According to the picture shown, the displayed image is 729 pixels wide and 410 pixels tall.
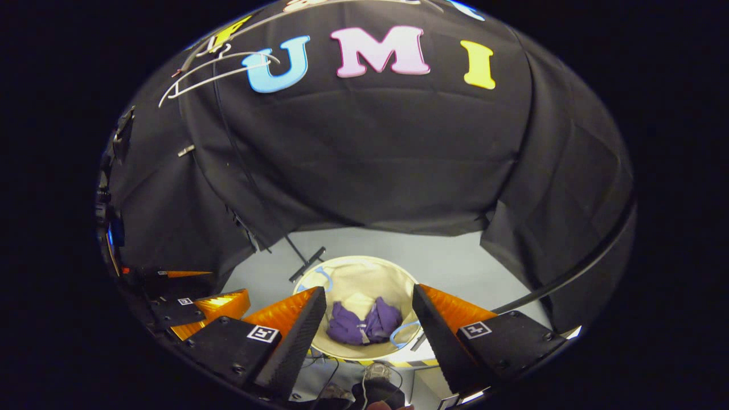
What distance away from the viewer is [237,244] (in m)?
1.008

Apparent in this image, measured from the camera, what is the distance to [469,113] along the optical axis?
1.809 ft

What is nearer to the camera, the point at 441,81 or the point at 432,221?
the point at 441,81

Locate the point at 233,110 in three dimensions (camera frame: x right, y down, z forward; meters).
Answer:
(-0.597, -0.505, 0.530)

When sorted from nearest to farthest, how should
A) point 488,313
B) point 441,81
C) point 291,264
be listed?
1. point 488,313
2. point 441,81
3. point 291,264

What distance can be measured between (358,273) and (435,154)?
2.004 feet

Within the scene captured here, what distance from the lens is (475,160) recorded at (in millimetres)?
718

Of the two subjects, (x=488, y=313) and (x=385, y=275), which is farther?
(x=385, y=275)

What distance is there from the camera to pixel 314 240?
1.141 metres

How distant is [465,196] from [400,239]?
0.504 m

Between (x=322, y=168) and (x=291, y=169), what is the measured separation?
15.2 cm

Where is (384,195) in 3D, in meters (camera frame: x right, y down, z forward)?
(0.090, -0.077, 0.891)

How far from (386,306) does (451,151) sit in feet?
2.442

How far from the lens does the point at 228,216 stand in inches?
36.95

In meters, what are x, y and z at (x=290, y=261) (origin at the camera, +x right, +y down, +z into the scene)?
(-0.467, 0.362, 1.019)

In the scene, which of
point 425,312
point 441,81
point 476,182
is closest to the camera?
point 425,312

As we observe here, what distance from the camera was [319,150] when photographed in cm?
70.6

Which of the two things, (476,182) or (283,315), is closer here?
(283,315)

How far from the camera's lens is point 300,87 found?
50.6cm

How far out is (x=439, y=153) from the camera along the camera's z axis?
0.705 m

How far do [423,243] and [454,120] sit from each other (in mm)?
836

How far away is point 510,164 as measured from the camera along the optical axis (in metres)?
0.716

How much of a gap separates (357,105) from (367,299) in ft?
2.758
